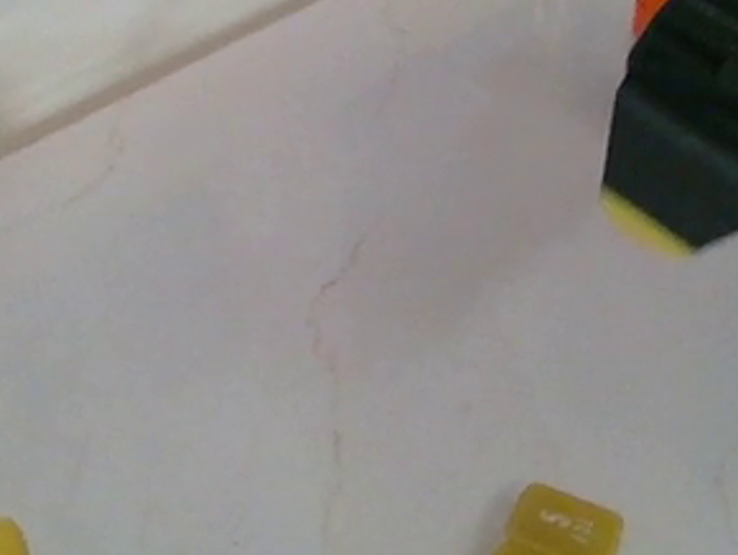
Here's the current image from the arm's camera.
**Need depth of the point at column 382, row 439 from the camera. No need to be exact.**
Around 0.46 m

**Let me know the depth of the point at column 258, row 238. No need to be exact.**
Around 0.56 m

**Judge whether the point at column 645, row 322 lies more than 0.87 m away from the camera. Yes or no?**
No

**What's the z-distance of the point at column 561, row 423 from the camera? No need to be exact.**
Around 0.46 m

